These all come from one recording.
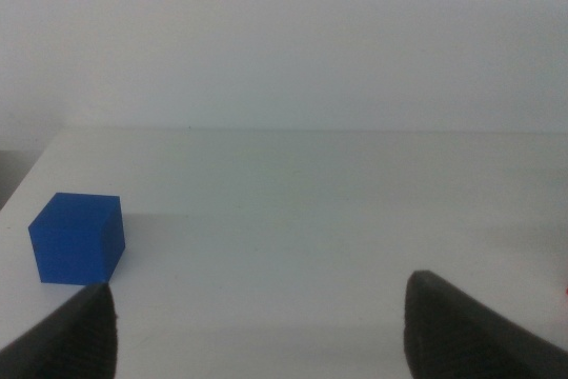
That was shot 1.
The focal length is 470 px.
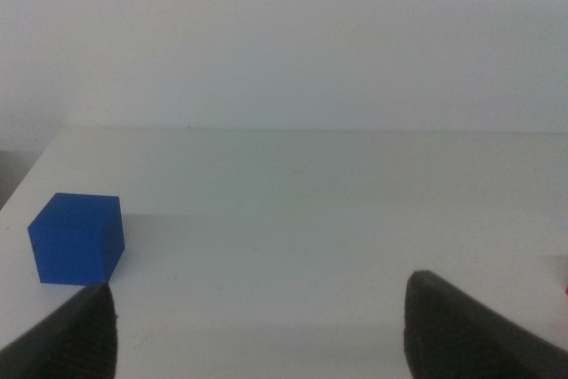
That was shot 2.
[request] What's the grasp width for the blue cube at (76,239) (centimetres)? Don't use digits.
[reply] Seven centimetres.
